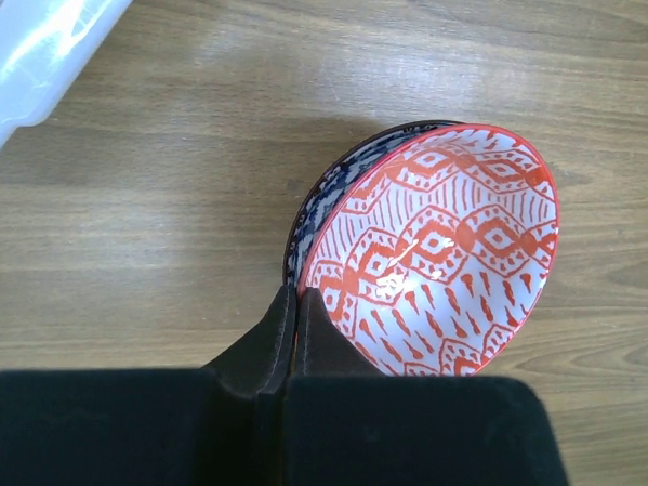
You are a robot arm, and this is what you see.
Is it the case that the red-orange bowl seen at (436, 260) is closer to the camera than the basket seen at (36, 43)?
no
camera to the table seen at (328, 43) distance pls
about 195 millimeters
Pixel (27, 9) is how far from the camera?
about 85 millimeters
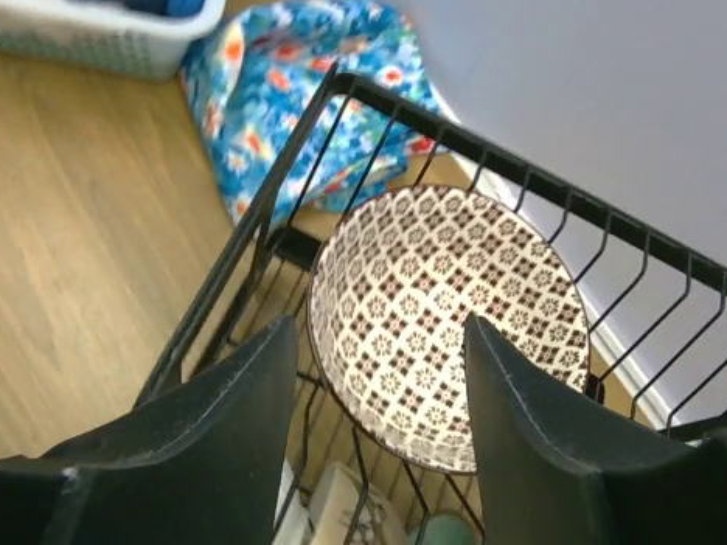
Is it the case that the blue floral cloth seen at (291, 76) is closer to the camera than the beige patterned bowl seen at (446, 294)?
no
camera to pixel (222, 238) distance pls
about 502 millimeters
Pixel (154, 104) is how far from the camera?
about 534 millimeters
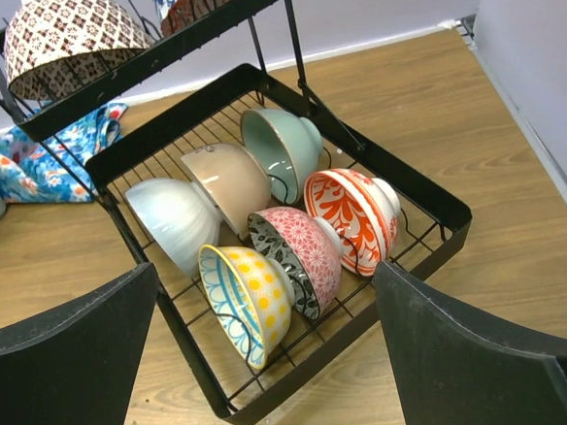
Is it the case that the dish rack seen at (165, 115) is closer to the camera than the bench seen at (511, 248)?
no
camera to pixel (511, 174) distance pls
about 443 millimeters
Pixel (305, 379) is how far from the camera?
about 325 millimeters
